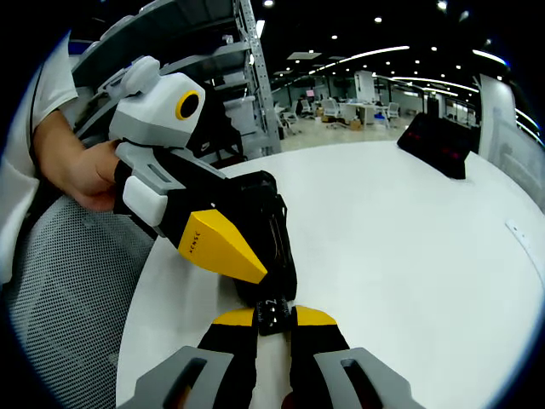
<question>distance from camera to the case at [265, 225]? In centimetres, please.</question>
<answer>12.5</answer>
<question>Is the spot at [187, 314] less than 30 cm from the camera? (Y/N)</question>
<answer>Y.</answer>
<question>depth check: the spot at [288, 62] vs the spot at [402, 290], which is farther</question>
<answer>spot at [288, 62]</answer>
